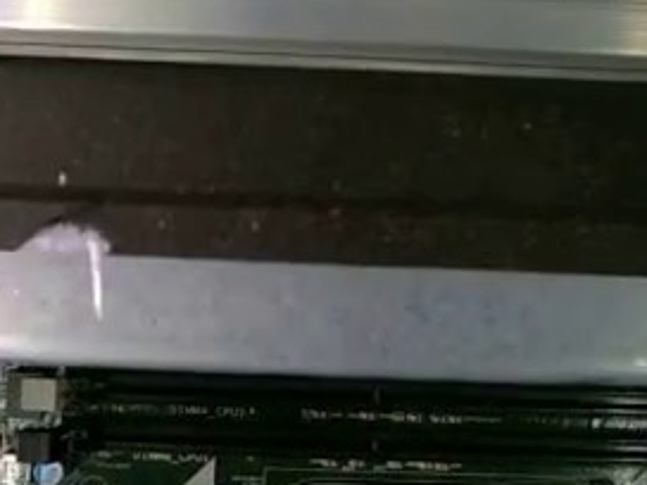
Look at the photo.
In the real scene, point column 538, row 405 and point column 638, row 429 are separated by 1 inch, point to point.
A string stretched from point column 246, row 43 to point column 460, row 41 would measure 2 inches.
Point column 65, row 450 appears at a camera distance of 8 inches.
